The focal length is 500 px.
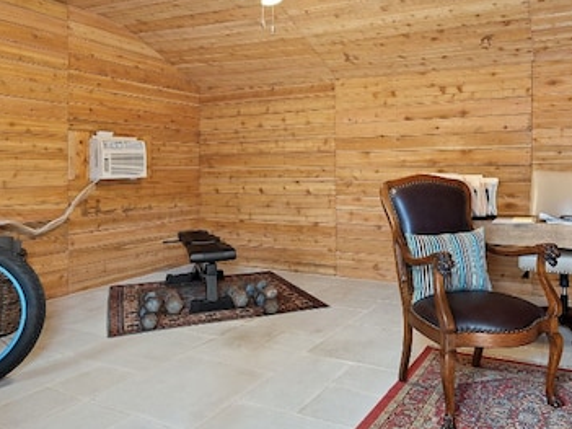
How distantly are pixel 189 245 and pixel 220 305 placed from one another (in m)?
0.67

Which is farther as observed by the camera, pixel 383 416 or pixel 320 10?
pixel 320 10

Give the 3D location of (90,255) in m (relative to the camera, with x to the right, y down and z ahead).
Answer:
(-1.82, 0.37, 5.00)

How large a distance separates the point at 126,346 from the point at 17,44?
2.69 metres

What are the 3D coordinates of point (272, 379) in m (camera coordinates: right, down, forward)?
(-0.06, 0.89, 2.84)

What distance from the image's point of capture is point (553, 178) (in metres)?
3.76

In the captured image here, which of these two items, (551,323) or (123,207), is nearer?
(551,323)

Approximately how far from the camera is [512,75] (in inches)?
167

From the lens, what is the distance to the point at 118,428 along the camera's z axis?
2.40 m

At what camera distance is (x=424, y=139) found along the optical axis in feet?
15.6

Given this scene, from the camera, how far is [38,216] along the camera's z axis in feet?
15.0

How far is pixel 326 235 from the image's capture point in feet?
17.7

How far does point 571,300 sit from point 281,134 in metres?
3.33

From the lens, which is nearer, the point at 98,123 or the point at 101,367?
the point at 101,367

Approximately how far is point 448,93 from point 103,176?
3.34 meters

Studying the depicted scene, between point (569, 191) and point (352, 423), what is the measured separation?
2.57m

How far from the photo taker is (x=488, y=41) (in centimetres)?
398

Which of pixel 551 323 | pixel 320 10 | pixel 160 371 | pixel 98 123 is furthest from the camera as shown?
pixel 98 123

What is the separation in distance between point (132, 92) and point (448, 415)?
4.36 meters

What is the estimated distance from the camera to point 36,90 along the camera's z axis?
14.6 feet

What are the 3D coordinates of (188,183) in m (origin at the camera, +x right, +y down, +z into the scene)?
(-1.13, -0.38, 6.08)

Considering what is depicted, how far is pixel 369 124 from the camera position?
198 inches

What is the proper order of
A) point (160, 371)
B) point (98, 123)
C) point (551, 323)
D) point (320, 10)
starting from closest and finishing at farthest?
1. point (551, 323)
2. point (160, 371)
3. point (320, 10)
4. point (98, 123)
